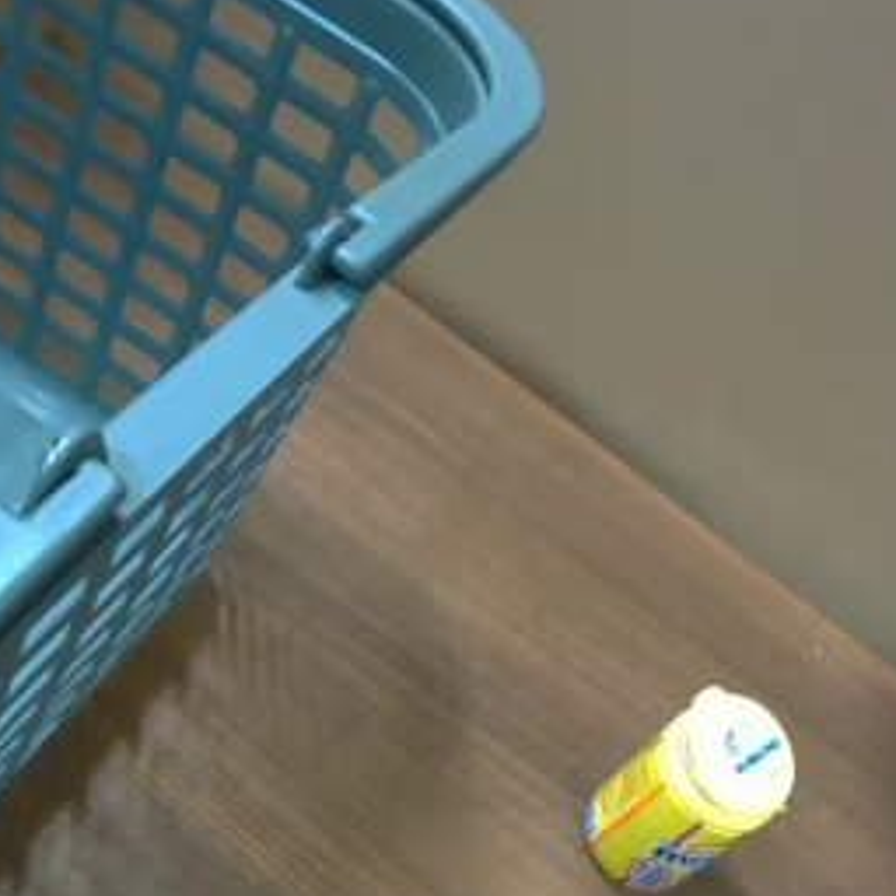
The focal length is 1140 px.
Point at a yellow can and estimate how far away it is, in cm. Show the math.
Location: (701, 789)
Edges: (647, 749), (732, 841)
Apparent size = √((732 − 647)² + (841 − 749)²) = 125 px
True size ≈ 5.1 cm
Distance = focal length × true size ÷ apparent size = 1140 × 5.1 ÷ 125 = 46.5 cm
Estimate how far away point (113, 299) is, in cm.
49.6
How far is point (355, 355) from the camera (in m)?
0.686
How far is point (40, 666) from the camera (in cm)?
30.6
